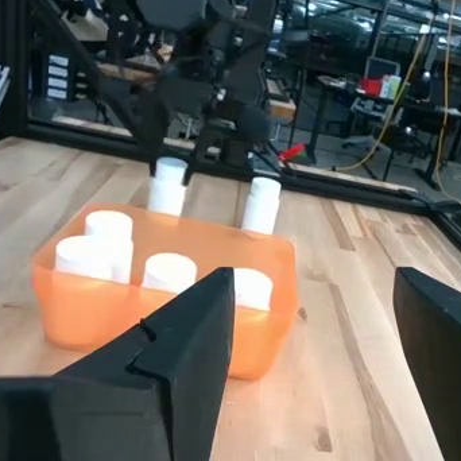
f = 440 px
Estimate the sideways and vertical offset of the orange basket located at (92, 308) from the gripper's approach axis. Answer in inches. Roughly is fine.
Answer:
left by 5 / down by 4
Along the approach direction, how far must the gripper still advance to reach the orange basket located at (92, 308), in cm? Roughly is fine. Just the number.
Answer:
16
